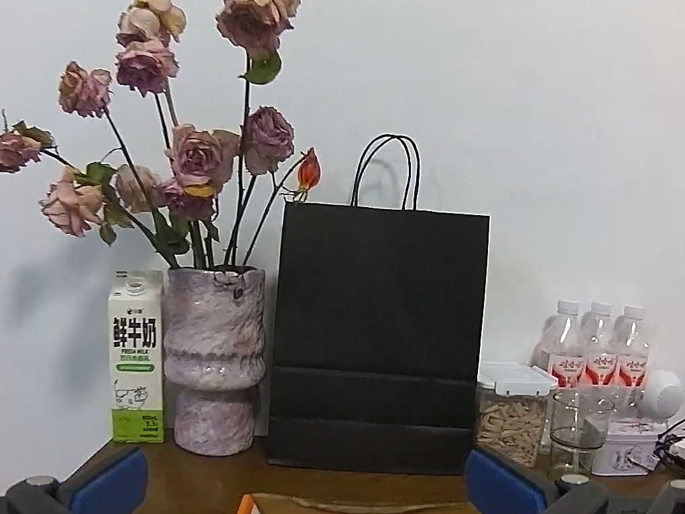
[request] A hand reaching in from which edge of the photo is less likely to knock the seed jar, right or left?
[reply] Left.
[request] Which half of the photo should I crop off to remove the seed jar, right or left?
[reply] Right.
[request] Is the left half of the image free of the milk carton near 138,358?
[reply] No.
